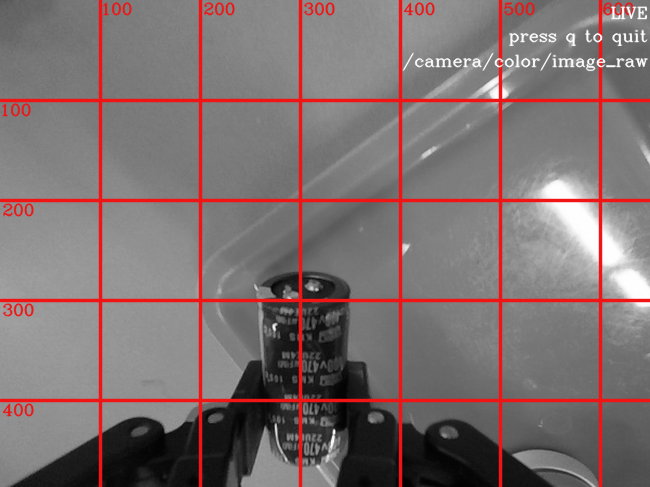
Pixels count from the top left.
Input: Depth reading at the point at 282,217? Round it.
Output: 8 inches
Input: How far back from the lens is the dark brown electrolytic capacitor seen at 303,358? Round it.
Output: 5 inches
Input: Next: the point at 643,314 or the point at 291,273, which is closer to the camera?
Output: the point at 291,273
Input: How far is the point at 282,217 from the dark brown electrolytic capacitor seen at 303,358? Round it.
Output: 4 inches
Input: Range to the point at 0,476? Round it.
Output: 15 inches
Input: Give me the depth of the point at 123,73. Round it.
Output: 10 inches
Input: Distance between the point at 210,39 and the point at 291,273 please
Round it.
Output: 6 inches
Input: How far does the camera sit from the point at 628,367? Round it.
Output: 9 inches
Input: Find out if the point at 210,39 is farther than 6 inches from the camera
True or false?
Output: true
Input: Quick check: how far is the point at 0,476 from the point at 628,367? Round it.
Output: 20 inches
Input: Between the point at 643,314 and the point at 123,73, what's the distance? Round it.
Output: 12 inches
